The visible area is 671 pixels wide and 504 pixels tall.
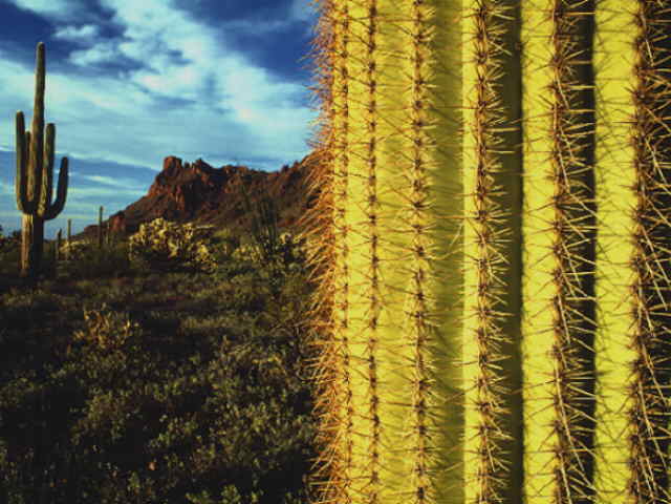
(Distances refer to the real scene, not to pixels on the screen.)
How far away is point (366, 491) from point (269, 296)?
610 cm

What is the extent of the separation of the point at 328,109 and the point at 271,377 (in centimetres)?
382

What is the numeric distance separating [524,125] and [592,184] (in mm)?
307

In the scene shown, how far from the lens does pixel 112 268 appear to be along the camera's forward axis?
43.9 feet

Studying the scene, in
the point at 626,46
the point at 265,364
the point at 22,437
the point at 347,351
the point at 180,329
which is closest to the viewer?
the point at 626,46

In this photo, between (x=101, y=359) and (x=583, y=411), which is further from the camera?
(x=101, y=359)

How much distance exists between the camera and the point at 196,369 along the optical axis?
5.69 meters

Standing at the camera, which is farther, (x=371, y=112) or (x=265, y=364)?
(x=265, y=364)

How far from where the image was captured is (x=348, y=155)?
6.34 ft

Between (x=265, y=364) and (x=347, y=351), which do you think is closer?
(x=347, y=351)

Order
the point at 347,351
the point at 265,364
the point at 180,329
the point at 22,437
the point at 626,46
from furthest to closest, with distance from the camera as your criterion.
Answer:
the point at 180,329, the point at 265,364, the point at 22,437, the point at 347,351, the point at 626,46

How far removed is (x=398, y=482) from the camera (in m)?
1.92

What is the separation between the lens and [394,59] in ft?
5.98

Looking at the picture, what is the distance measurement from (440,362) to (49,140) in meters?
14.3

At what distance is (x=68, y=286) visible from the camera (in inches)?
461

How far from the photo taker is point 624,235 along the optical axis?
163 cm

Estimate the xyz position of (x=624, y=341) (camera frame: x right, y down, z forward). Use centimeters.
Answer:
(96, 30, 165)

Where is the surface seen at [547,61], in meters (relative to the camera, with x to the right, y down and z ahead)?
(0.69, -0.62, 1.63)

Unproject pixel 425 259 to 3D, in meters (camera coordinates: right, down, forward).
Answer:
(0.32, 0.03, 1.76)

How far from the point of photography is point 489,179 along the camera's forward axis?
1.67 m

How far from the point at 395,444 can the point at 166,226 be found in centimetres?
1398

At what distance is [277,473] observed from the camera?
3646 millimetres

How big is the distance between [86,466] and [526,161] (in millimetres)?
3753
